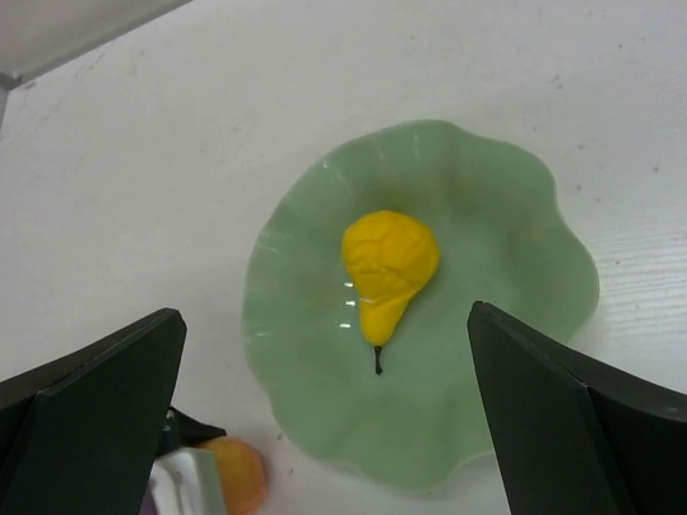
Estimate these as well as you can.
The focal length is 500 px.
For this photo, is the spot at column 61, row 231 or the spot at column 496, row 177 closer to the camera?
(A) the spot at column 496, row 177
(B) the spot at column 61, row 231
A

camera to the spot at column 551, row 442 distance pls
(A) 170 mm
(B) 27 mm
(C) 92 mm
(D) 49 mm
C

Need to know the nearer one: the spot at column 367, row 105 or the spot at column 631, row 247.
(A) the spot at column 367, row 105
(B) the spot at column 631, row 247
B

Could you estimate how far the spot at column 399, row 41 is from the camera?
(A) 437 mm
(B) 302 mm
A

Distance between the spot at column 399, row 41 and the spot at column 496, row 177 please
(A) 112 mm
(B) 195 mm
B

How much is the distance from the spot at column 551, row 442 to the spot at column 367, row 105?
(A) 175 mm
(B) 382 mm
B

Please determine how far apart the spot at column 631, row 247 and the spot at column 61, row 231 are.
(A) 281 mm
(B) 2728 mm
(C) 1278 mm
(D) 599 mm
D

how far away is the spot at column 555, row 275 from the camera in this shot
(A) 200 mm
(B) 411 mm
(C) 589 mm
(D) 286 mm
D

